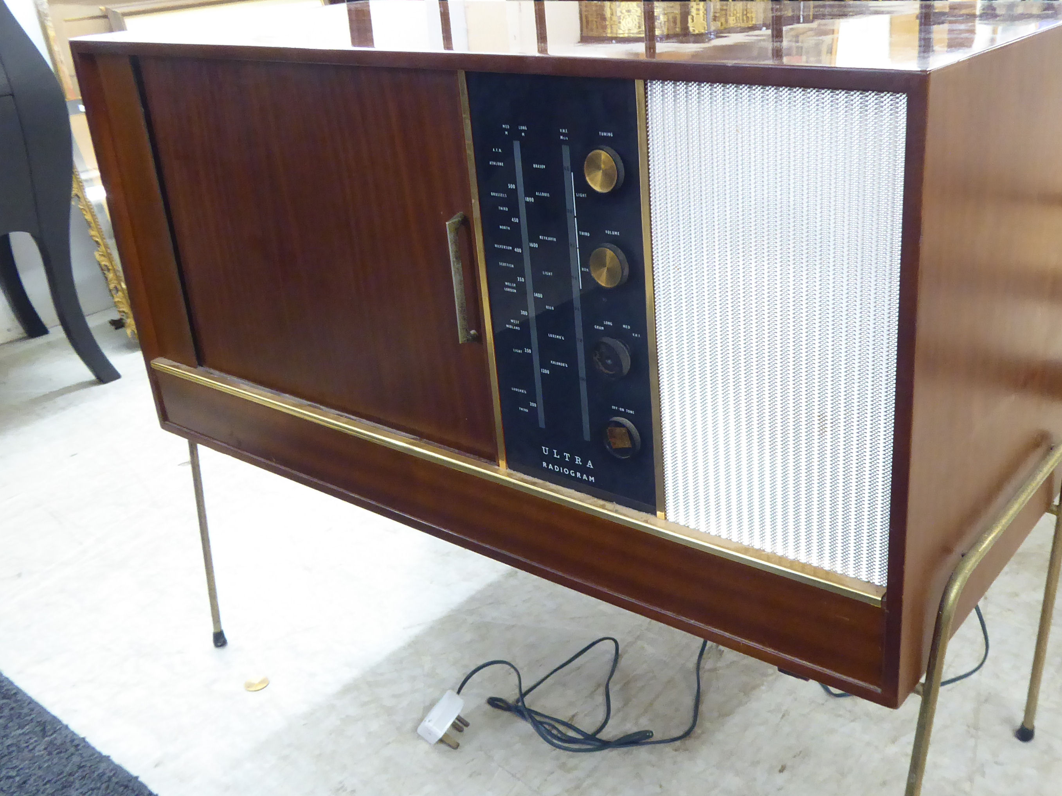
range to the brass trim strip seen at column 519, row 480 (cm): 164
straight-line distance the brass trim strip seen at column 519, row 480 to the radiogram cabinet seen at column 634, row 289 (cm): 27
